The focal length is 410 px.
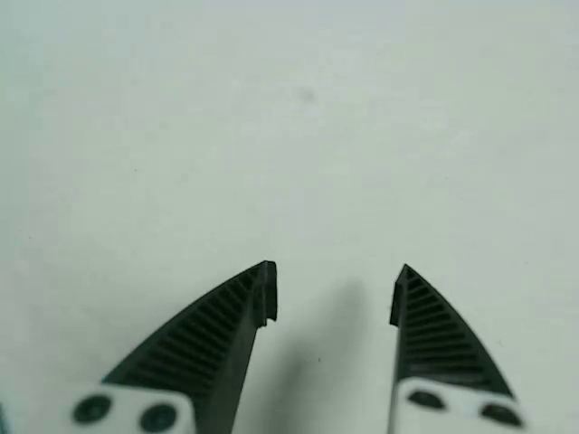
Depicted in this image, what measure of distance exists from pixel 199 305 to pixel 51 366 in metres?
0.098

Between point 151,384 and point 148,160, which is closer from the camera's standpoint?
point 151,384

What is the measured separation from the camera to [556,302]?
0.137 meters

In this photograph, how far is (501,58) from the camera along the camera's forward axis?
0.154m

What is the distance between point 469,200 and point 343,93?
0.063 meters

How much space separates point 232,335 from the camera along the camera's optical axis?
0.320 ft

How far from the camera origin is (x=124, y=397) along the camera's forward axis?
0.073 meters

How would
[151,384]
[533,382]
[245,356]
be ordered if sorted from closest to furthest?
1. [151,384]
2. [245,356]
3. [533,382]

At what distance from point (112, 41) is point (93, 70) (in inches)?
0.61

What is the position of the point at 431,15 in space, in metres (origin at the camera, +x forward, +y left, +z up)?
(0.161, -0.052, 0.079)

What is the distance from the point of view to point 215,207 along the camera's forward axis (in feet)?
0.531

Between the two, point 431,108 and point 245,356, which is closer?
point 245,356

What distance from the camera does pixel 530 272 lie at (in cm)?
14.0

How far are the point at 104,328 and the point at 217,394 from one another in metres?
0.097

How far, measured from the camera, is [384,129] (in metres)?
0.157

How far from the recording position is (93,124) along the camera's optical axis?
0.177 metres

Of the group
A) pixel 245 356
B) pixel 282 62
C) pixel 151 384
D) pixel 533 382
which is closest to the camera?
pixel 151 384

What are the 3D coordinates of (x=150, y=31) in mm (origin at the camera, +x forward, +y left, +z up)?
(180, 65, 82)

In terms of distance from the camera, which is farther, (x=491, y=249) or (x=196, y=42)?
(x=196, y=42)

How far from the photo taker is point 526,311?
5.42 inches

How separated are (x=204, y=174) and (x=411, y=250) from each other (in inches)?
3.37

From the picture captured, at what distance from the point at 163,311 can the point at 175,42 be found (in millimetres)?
114

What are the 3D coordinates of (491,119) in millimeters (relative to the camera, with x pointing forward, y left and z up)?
(151, -71, 36)
